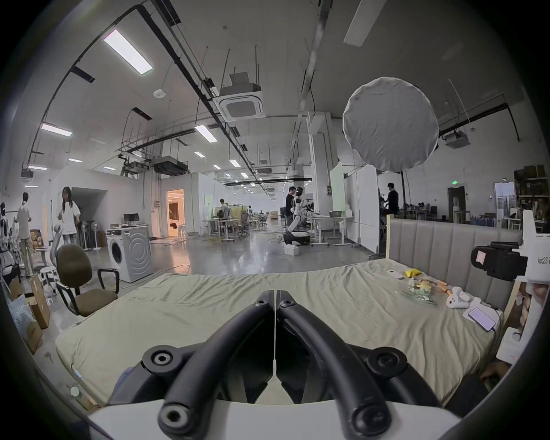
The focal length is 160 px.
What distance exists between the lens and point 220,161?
24.357 ft

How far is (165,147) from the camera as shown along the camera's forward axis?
19.405ft

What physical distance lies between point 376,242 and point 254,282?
259.1 cm

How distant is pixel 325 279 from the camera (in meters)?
0.994

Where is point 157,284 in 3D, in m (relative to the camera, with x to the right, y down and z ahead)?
(-0.839, 0.459, 0.913)

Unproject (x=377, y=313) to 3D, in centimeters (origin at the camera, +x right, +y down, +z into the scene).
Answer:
(45.0, 40.7, 55.0)

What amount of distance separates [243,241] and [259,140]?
543.2 centimetres

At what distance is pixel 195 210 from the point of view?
667.2 centimetres

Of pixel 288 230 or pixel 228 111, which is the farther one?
pixel 288 230

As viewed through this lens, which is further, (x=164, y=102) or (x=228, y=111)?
(x=164, y=102)

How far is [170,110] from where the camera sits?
434.2 cm

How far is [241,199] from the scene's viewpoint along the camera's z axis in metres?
7.405

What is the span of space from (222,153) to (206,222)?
3.481 metres

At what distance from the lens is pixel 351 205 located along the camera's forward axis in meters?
3.928

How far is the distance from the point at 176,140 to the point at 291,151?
18.324 ft

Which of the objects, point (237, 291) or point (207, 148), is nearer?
point (237, 291)

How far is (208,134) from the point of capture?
4.152 meters

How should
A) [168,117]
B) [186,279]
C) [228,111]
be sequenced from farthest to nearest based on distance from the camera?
[168,117], [228,111], [186,279]

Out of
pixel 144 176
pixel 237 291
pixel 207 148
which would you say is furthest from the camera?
pixel 207 148

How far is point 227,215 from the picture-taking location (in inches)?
246.85

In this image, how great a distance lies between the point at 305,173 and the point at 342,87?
4271 millimetres

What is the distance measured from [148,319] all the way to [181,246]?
16.207ft

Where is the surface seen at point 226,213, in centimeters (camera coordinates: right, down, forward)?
(-192.9, -28.7, 629.7)
